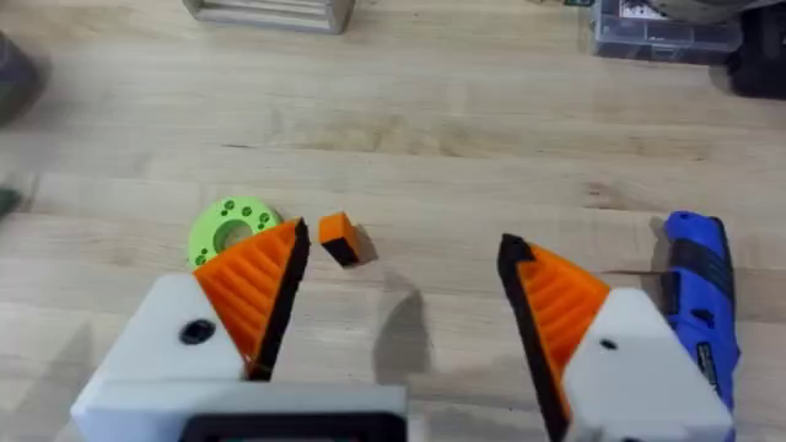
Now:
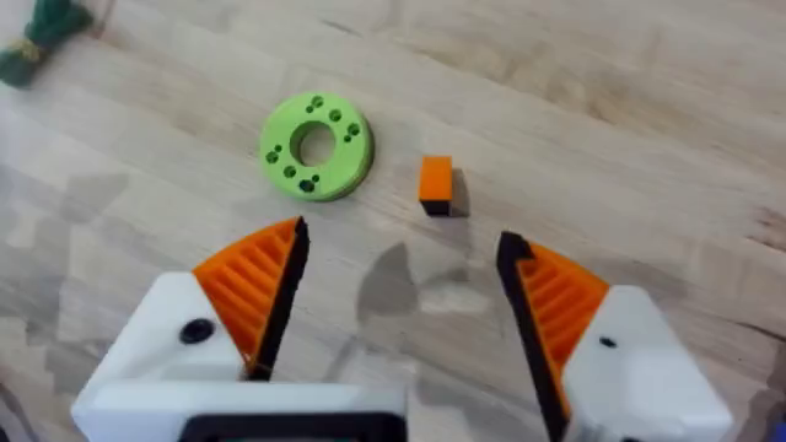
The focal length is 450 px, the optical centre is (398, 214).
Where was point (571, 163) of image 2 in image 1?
[443, 194]
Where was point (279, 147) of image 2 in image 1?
[205, 250]
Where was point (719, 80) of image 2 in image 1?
[525, 106]
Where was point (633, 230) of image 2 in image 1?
[504, 228]
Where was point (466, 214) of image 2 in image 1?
[374, 257]
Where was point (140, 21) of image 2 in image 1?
[65, 187]
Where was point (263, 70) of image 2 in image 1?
[180, 196]
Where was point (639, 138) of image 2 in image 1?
[485, 161]
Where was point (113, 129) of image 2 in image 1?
[52, 282]
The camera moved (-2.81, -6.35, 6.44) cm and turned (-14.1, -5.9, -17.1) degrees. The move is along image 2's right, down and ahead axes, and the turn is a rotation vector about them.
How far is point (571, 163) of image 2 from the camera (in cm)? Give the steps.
Match in image 1: (443, 194)
Lens distortion: small
Without the rotation = (443, 194) rotated by (14.1, 5.9, 17.1) degrees = (514, 102)
Parallax in y = 102 - 163 = -61 px
Pixels from centre = 102 - 214 = -112 px
Depth = (focal length · move down - pixels from centre · move ahead) / parallax = (450 · (-6.35) - (-112) · 6.44) / (-61) = (-2857.5 - (-721.28)) / (-61) = -2136.22 / (-61) = 35.0 cm
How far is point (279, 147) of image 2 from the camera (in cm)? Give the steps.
Match in image 1: (205, 250)
Lens distortion: small
Without the rotation = (205, 250) rotated by (14.1, 5.9, 17.1) degrees = (268, 89)
Parallax in y = 89 - 147 = -58 px
Pixels from centre = 89 - 214 = -125 px
Depth = (focal length · move down - pixels from centre · move ahead) / parallax = (450 · (-6.35) - (-125) · 6.44) / (-58) = (-2857.5 - (-805)) / (-58) = -2052.5 / (-58) = 35.4 cm
